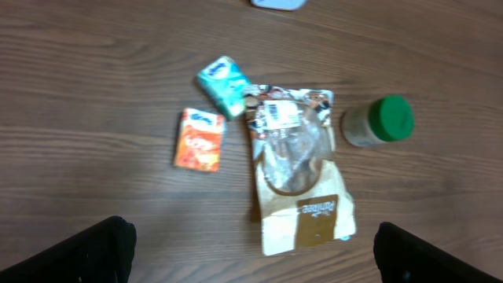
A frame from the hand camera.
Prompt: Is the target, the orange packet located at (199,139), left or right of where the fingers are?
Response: Left, no doubt.

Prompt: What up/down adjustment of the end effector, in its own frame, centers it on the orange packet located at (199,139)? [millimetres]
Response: You'd move 62 millimetres down.

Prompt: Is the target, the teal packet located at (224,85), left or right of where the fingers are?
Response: Left, no doubt.

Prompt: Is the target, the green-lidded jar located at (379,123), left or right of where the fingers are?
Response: Right, no doubt.

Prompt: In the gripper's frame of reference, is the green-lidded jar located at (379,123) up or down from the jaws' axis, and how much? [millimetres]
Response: Shift 60 millimetres down.

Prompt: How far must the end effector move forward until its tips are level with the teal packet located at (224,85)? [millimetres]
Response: That'd be 264 millimetres.

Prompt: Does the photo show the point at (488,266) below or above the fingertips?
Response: The point at (488,266) appears below the fingertips in the photo.

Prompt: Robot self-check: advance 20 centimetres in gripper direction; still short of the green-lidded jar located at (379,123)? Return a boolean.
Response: True

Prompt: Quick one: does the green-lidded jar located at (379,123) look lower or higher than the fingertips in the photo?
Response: The green-lidded jar located at (379,123) is higher in the photo.

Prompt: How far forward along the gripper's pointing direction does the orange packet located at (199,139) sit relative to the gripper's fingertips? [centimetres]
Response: 21.1 centimetres.

